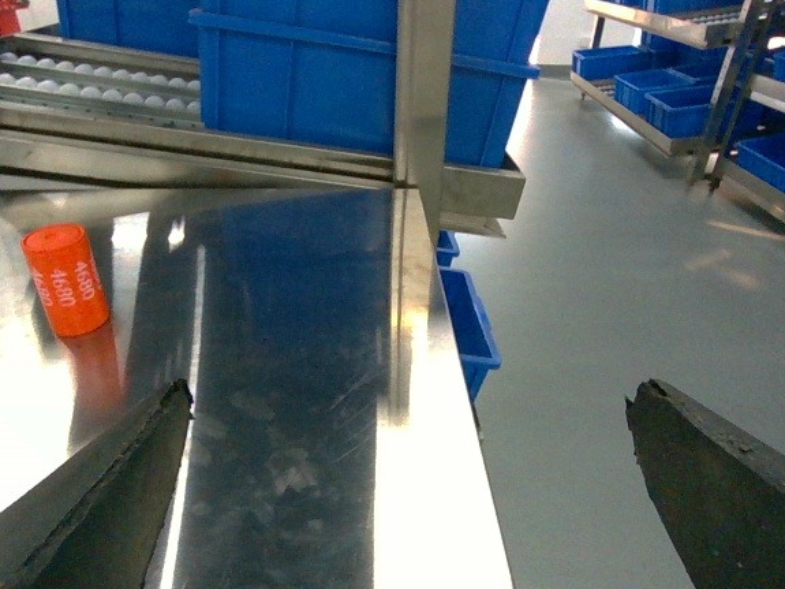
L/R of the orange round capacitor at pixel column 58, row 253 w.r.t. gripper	left
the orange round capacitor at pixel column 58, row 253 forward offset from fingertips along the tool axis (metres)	0.290
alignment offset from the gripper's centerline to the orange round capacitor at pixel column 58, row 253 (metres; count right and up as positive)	(-0.246, -0.127)
